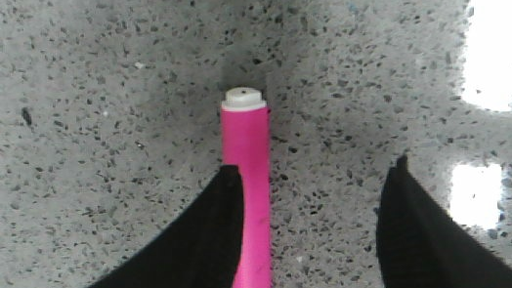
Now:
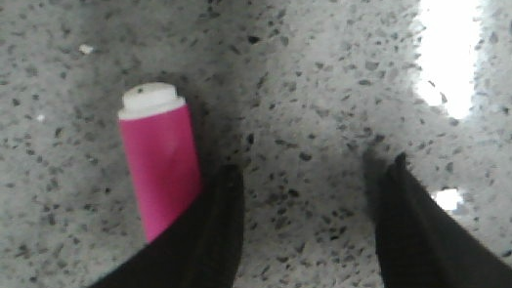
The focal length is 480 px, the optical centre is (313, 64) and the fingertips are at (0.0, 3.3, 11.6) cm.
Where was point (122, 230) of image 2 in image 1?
[159, 199]
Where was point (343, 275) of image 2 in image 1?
[319, 242]
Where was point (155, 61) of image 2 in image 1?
[187, 75]
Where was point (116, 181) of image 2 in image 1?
[156, 162]
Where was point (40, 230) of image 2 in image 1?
[101, 196]
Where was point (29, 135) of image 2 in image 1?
[97, 125]
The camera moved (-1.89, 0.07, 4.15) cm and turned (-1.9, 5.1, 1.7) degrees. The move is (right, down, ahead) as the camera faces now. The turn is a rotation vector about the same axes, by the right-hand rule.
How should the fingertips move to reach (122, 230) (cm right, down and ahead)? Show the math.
In image 1: (159, 199)
Lens distortion: small
Without the rotation = (159, 199) rotated by (1.9, -5.1, -1.7) degrees = (116, 191)
Shift in y = 191 - 230 = -39 px
Pixels from centre = 191 - 64 = 127 px
Depth = (focal length * move down - pixels from centre * move ahead) / shift = (480 * 0.07 - 127 * 4.15) / (-39) = (33.6 - 527.05) / (-39) = -493.45 / (-39) = 12.7 cm
Right of the camera = (x - centre x) * depth / focal length = (122 - 313) * 12.7 / 480 = -5.1 cm
Down from the camera = (y - centre y) * depth / focal length = (230 - 64) * 12.7 / 480 = 4.4 cm
From the fingertips = (right, down, depth) - fingertips = (-5.1, 4.4, 12.7) - (0.0, 3.3, 11.6) = (-5.1, 1.1, 1.1) cm
Between the fingers? maybe
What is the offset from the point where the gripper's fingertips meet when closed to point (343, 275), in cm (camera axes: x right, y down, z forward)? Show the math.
In image 1: (319, 242)
Lens distortion: small
Without the rotation = (319, 242) rotated by (1.9, -5.1, -1.7) degrees = (281, 225)
Shift in x = 281 - 343 = -62 px
Pixels from centre = 281 - 313 = -32 px
Depth = (focal length * move right - pixels from centre * move ahead) / shift = (480 * (-1.89) - (-32) * 4.15) / (-62) = (-907.2 - (-132.8)) / (-62) = -774.4 / (-62) = 12.5 cm
Right of the camera = (x - centre x) * depth / focal length = (343 - 313) * 12.5 / 480 = 0.8 cm
Down from the camera = (y - centre y) * depth / focal length = (275 - 64) * 12.5 / 480 = 5.5 cm
From the fingertips = (right, down, depth) - fingertips = (0.8, 5.5, 12.5) - (0.0, 3.3, 11.6) = (0.8, 2.2, 0.9) cm
Between the fingers? no
